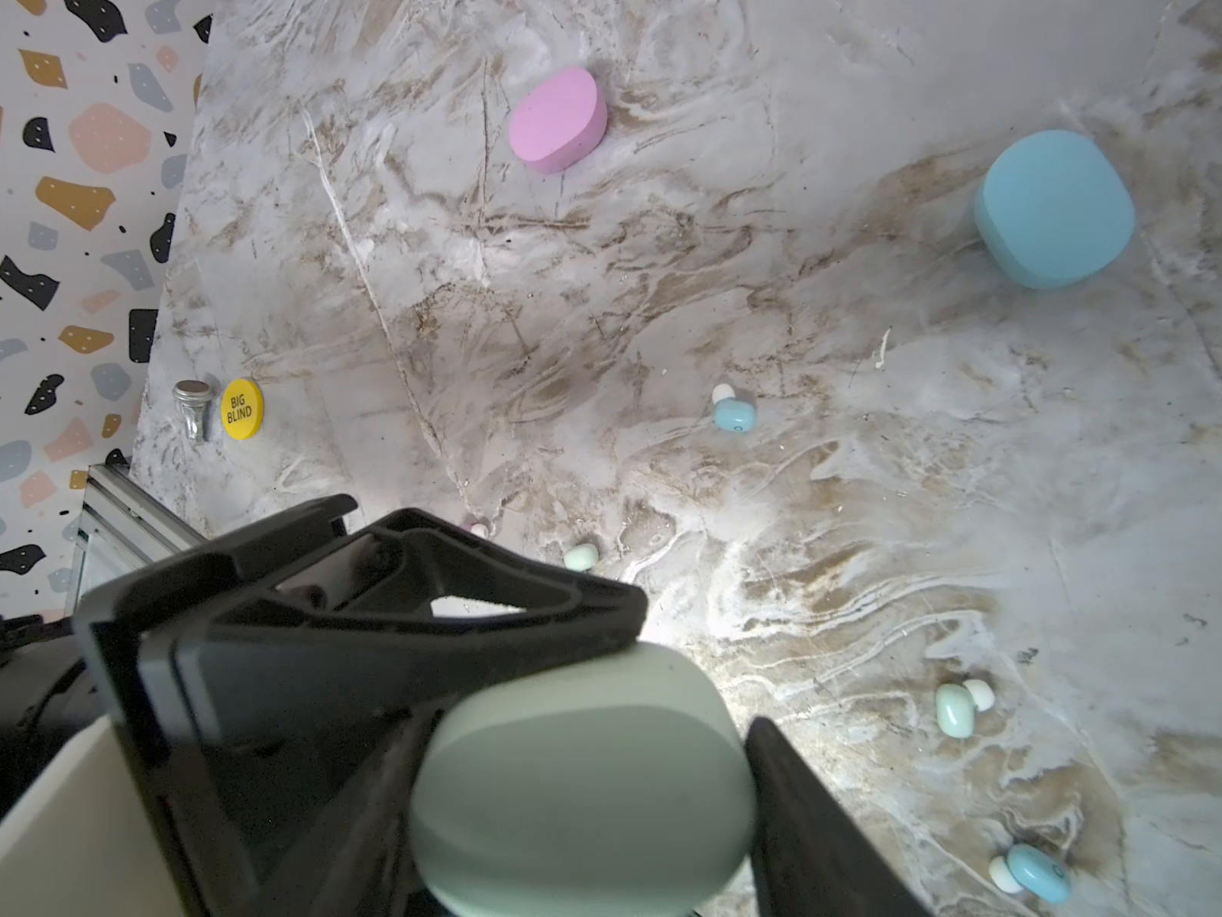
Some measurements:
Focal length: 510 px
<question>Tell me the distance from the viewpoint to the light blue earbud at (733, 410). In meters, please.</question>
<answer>0.271 meters</answer>
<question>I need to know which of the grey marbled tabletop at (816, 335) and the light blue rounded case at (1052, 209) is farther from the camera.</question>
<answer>the grey marbled tabletop</answer>
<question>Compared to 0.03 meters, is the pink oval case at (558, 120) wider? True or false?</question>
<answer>true</answer>
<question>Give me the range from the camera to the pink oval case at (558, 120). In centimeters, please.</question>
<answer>29.9 centimeters</answer>
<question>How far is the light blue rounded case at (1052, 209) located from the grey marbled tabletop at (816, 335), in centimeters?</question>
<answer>9.8 centimeters</answer>
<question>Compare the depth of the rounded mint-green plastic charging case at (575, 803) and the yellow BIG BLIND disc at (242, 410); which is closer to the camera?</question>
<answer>the rounded mint-green plastic charging case</answer>
